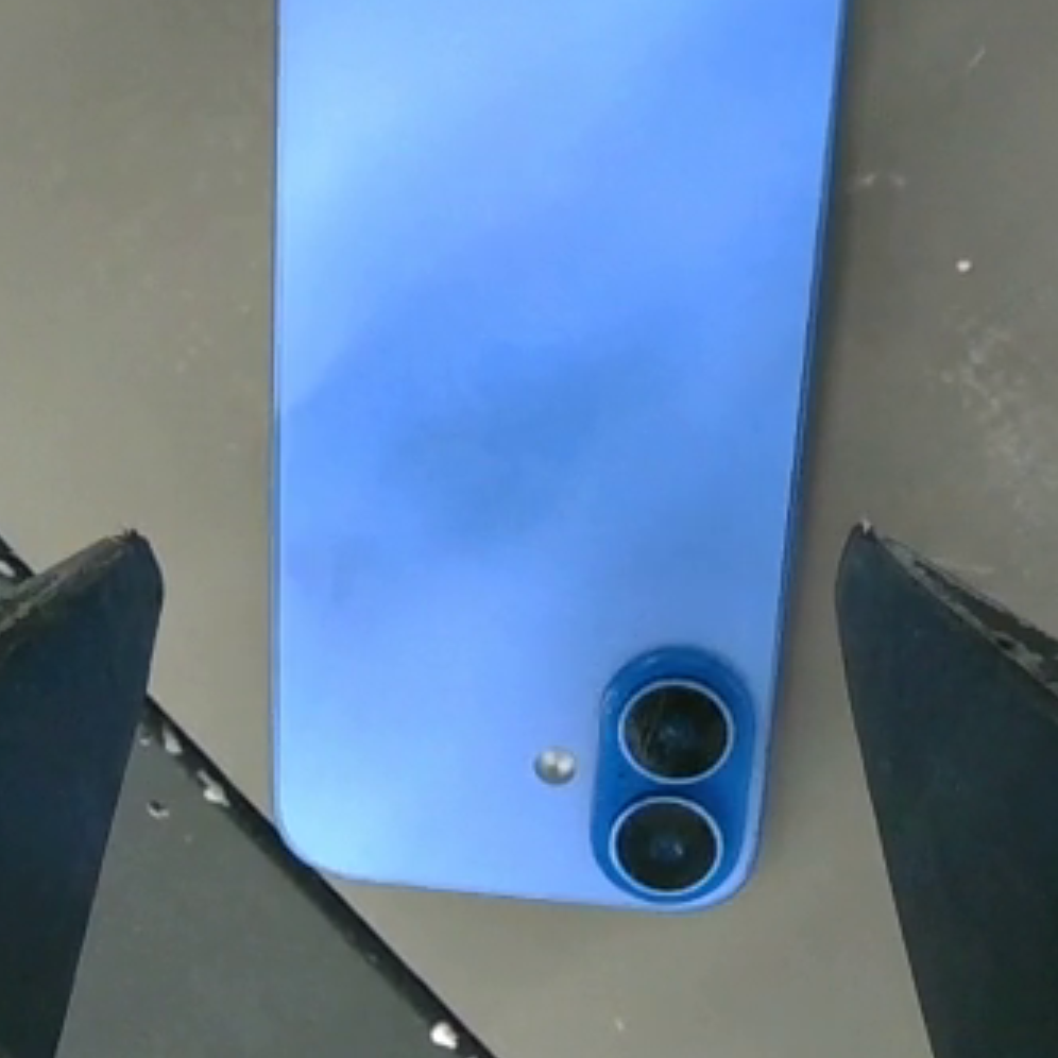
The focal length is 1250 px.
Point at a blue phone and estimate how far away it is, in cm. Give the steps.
Pixel: (562, 33)
Endpoints: (274, 356), (806, 371)
Size in pixels = sqrt((806 - 274)^2 + (371 - 356)^2) = 532 px
Real size ≈ 7.0 cm
Depth = focal length * real size / size in pixels = 1250 * 7.0 / 532 = 16.4 cm
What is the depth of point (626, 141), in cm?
15.7
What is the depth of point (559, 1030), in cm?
19.5
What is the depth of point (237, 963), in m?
0.195
